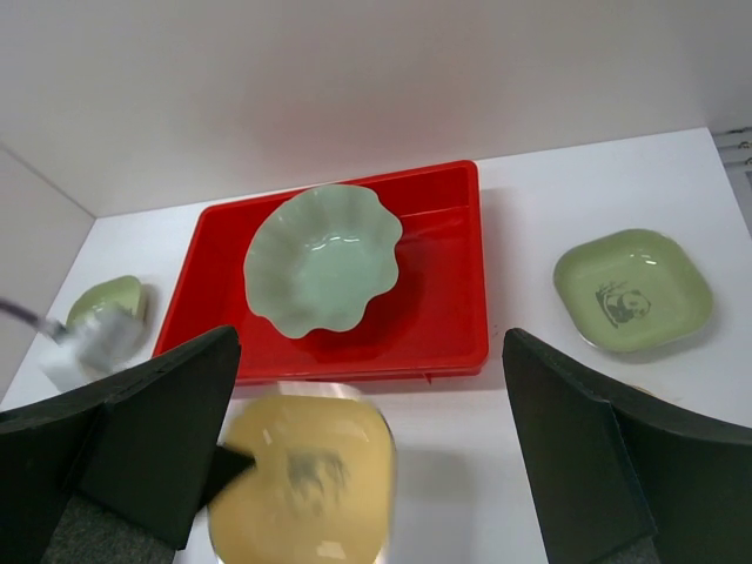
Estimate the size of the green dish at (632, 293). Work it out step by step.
Physical span ≈ 13.6 cm
Edges: (612, 234), (654, 345)
Span in pixels = √((654 − 612)² + (345 − 234)²) = 119 px
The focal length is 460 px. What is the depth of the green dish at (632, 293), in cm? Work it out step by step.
Depth = focal length × physical span ÷ span in pixels = 460 × 13.6 ÷ 119 = 52.6 cm
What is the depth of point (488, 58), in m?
0.566
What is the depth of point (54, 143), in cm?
77.2
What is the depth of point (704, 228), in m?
0.549
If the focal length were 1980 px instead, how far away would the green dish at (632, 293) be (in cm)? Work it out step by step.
Depth = focal length × physical span ÷ span in pixels = 1980 × 13.6 ÷ 119 = 226.3 cm
